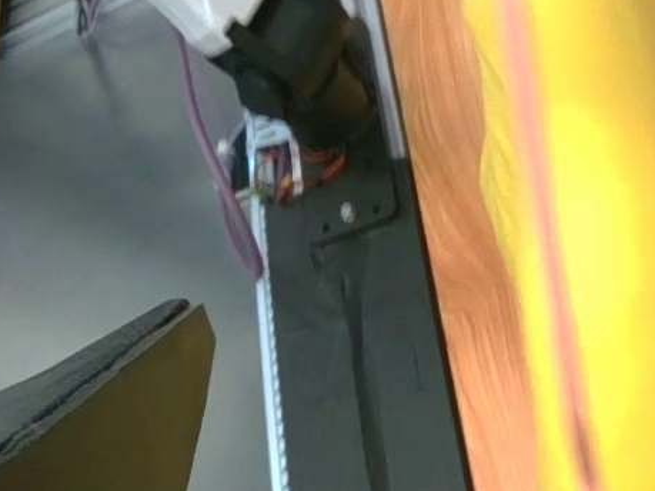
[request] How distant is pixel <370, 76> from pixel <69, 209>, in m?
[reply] 0.29
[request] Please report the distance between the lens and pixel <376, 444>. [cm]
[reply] 58
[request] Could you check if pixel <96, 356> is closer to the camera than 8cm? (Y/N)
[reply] N
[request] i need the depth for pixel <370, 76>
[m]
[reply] 0.72
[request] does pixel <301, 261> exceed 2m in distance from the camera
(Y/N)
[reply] N
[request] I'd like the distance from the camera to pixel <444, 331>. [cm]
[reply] 60
